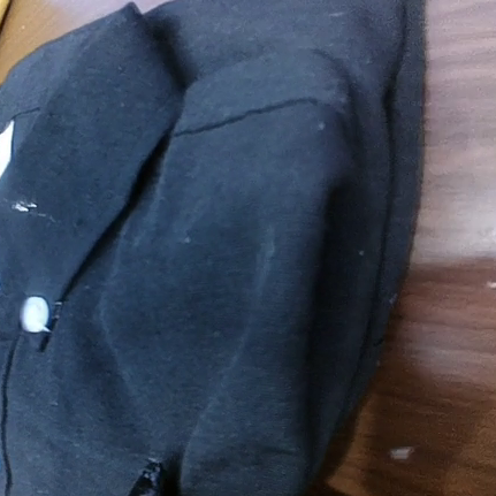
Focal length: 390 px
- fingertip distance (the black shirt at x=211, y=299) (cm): 4.9
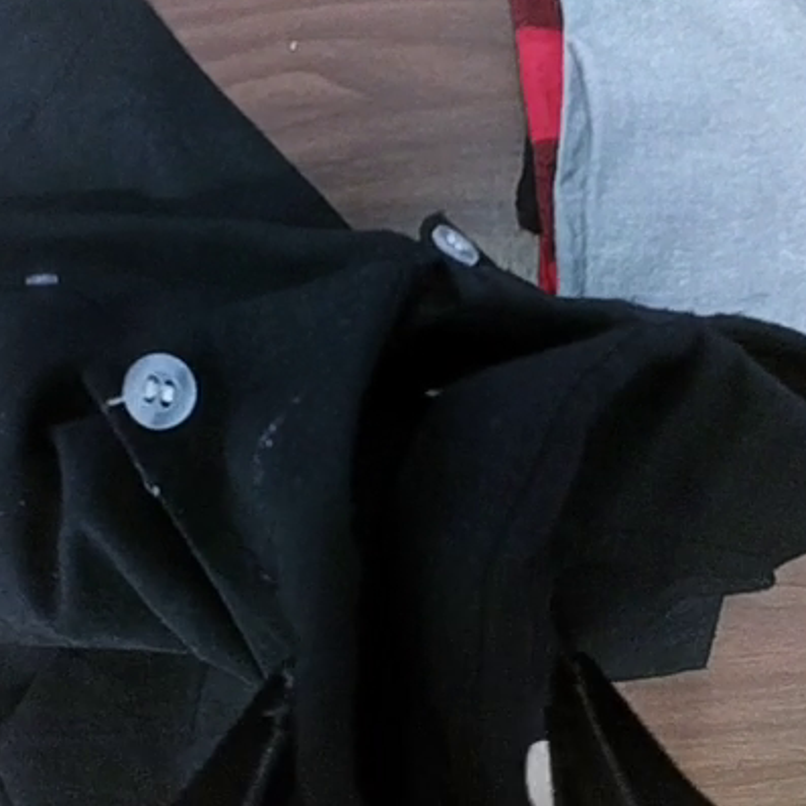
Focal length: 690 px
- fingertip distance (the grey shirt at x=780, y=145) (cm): 15.5
